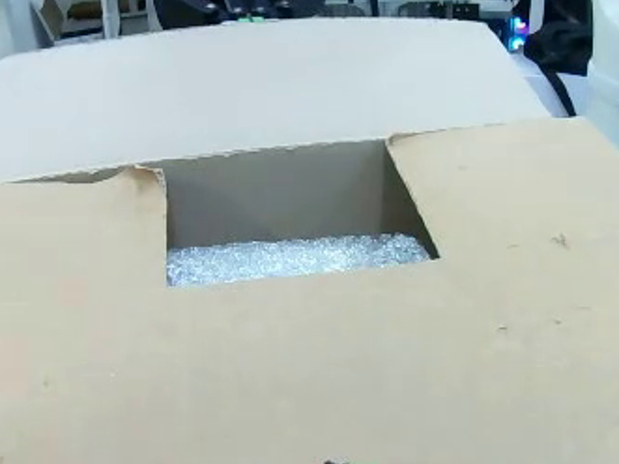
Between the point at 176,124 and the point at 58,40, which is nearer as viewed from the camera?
the point at 176,124

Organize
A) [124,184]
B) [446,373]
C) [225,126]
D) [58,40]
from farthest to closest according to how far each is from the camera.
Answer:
1. [58,40]
2. [225,126]
3. [124,184]
4. [446,373]

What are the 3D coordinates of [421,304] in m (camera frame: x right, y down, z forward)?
(0.039, 0.025, 0.232)

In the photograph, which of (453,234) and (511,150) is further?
(511,150)

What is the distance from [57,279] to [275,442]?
125mm

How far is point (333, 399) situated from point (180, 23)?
347 millimetres

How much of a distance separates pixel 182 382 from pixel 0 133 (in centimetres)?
23.4

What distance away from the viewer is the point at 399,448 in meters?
0.179

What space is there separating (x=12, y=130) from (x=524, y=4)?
239.1 cm

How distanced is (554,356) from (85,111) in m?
0.286

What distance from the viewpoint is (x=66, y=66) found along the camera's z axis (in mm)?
402

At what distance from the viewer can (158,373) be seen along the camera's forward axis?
207 millimetres

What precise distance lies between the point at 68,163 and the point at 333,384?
0.214 m

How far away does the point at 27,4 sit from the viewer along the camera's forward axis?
3671 millimetres

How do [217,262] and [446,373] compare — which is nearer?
[446,373]

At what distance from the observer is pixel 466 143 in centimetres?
34.7

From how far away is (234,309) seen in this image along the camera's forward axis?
0.231 metres

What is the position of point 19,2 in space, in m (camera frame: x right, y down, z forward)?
(-1.664, -1.376, 3.564)

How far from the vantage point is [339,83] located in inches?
15.46

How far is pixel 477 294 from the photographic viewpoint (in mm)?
235

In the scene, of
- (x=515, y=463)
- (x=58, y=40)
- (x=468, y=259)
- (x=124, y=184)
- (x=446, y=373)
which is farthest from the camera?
(x=58, y=40)

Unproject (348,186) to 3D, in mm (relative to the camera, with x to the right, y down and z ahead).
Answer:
(22, -25, 372)

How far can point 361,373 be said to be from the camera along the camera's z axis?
205mm
